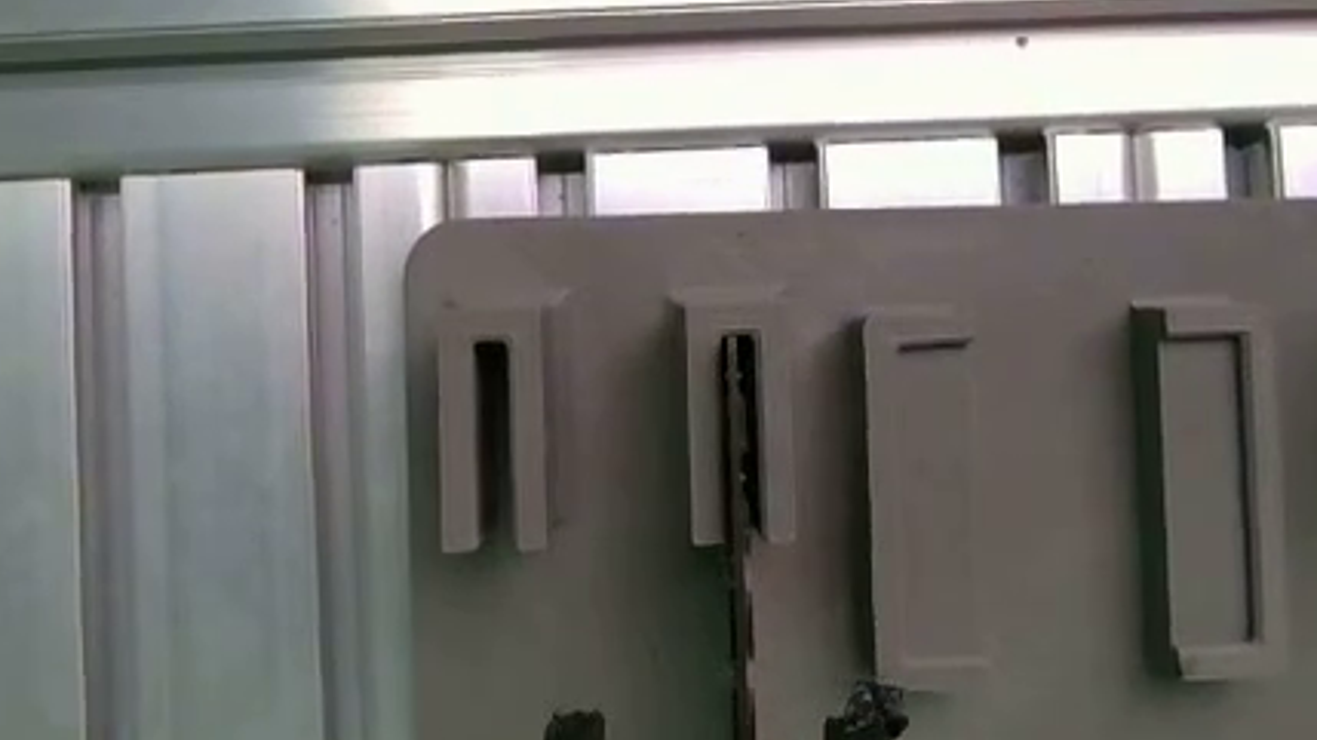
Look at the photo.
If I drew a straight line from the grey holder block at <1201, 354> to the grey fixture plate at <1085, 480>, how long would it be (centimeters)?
Approximately 2.8 cm.
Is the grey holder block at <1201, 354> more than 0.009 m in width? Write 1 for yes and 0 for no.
1
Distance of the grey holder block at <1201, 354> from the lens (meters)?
Approximately 0.191 m.
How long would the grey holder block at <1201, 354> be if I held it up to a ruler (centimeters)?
Approximately 5.9 cm.
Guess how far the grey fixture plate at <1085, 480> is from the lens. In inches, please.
Approximately 7.9 in.
